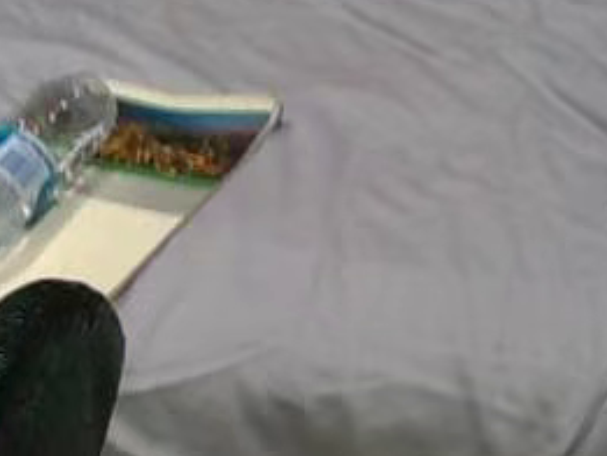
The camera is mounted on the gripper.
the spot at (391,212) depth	58.6 centimetres
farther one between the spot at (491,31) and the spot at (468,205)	the spot at (491,31)
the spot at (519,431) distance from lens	47.6 centimetres
